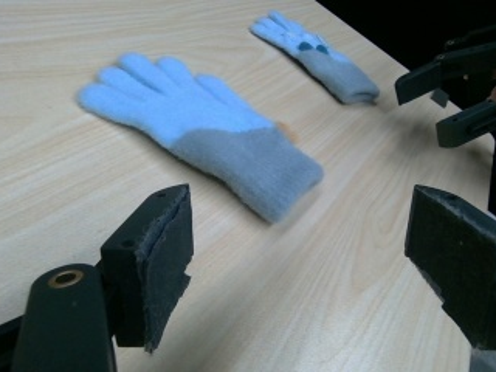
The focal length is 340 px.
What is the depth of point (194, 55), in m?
0.24
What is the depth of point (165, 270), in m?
0.08
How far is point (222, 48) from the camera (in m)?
0.27
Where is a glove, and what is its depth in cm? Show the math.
Position in the image: (183, 107)
Endpoints: (107, 67), (307, 188)
Size in the image = sqrt((307 - 107)^2 + (188 - 67)^2) = 234 px
Actual size: about 13.2 cm
Depth = focal length * actual size / size in the image = 340 * 13.2 / 234 = 19.2 cm
